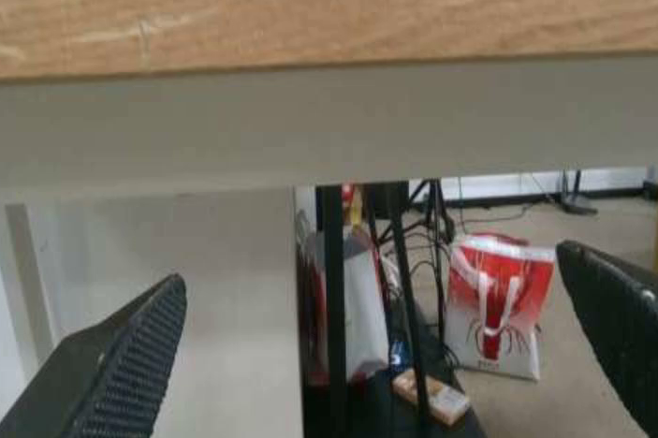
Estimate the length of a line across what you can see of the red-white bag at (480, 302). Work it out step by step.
Actual span ≈ 26.2 cm
Opposite edges: (447, 298), (540, 310)
Span in the image = √((540 − 447)² + (310 − 298)²) = 94 px
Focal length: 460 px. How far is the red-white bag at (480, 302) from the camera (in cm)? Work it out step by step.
Distance = focal length × actual span ÷ span in the image = 460 × 26.2 ÷ 94 = 128.2 cm
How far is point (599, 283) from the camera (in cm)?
10.3
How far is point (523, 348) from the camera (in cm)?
134.9
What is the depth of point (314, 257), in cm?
117.5
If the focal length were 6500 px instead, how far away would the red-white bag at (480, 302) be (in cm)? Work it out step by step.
Distance = focal length × actual span ÷ span in the image = 6500 × 26.2 ÷ 94 = 1811.7 cm
